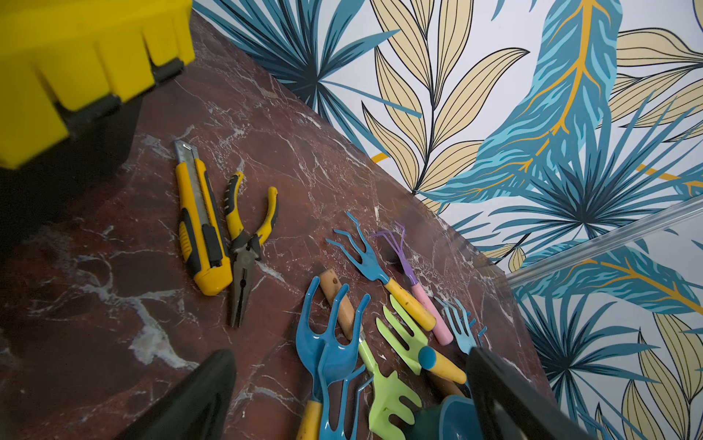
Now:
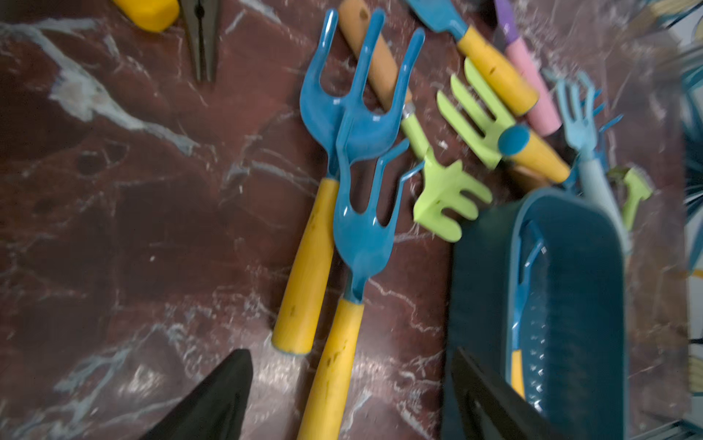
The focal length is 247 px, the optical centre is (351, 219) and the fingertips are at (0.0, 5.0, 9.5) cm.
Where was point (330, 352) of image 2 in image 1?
out of view
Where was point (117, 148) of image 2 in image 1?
[161, 385]
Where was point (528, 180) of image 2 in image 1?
[442, 381]
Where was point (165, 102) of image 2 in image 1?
[204, 343]
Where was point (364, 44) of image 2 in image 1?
[335, 298]
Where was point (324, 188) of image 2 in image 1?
[311, 410]
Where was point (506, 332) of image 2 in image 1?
out of view
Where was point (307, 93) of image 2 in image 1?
[300, 332]
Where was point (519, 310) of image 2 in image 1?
out of view
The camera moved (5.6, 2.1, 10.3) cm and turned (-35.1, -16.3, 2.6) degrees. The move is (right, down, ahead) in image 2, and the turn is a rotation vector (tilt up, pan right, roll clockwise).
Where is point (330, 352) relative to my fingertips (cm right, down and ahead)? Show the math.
Same point in image 1: out of view, so can't triangulate
Depth ≈ 15.6 cm
Right of the camera ≈ -1.3 cm
Down from the camera ≈ 7.9 cm
From the fingertips = (right, down, depth) − fingertips = (-1.3, 7.9, 15.6) − (0.0, 5.0, 9.5) = (-1.3, 2.9, 6.1) cm
Between the fingers? no
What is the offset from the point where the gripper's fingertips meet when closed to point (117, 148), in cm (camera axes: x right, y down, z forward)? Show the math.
Same point in image 1: (161, 385)
Lens distortion: small
With the camera's turn undone = (161, 385) rotated by (35.1, 16.3, -2.6) degrees = (278, 209)
Parallax in x = 278 − 117 = 161 px
Pixels from centre = 278 − 351 = -73 px
Depth = (focal length × move right − pixels from centre × move ahead) / parallax = (247 × 5.6 − (-73) × 10.3) / 161 = (1383.2 − (-751.9)) / 161 = 2135.1 / 161 = 13.3 cm
Right of the camera ≈ -12.7 cm
Down from the camera ≈ -3.6 cm
From the fingertips = (right, down, depth) − fingertips = (-12.7, -3.6, 13.3) − (0.0, 5.0, 9.5) = (-12.7, -8.6, 3.8) cm
Between the fingers? no
